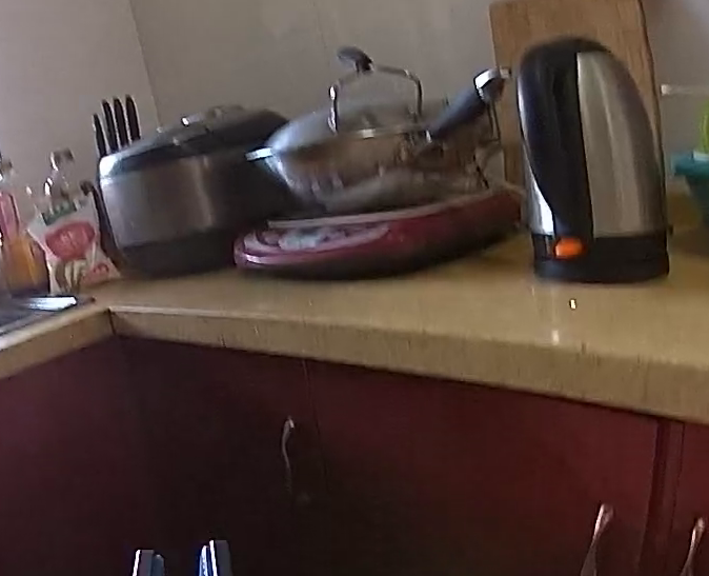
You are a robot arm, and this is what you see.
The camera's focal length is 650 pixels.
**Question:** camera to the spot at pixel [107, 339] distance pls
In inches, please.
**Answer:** It's roughly 33.3 in from the lens.

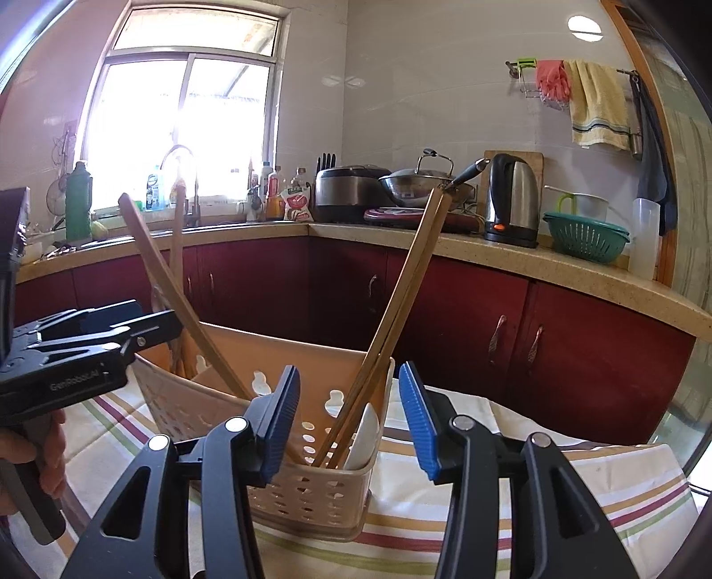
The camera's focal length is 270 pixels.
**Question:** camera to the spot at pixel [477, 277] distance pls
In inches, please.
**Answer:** It's roughly 18.8 in from the lens.

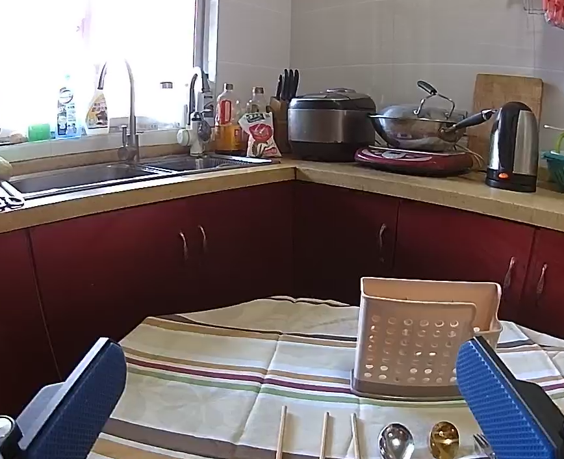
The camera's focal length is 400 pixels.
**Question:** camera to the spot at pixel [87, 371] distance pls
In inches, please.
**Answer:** It's roughly 3.5 in from the lens.

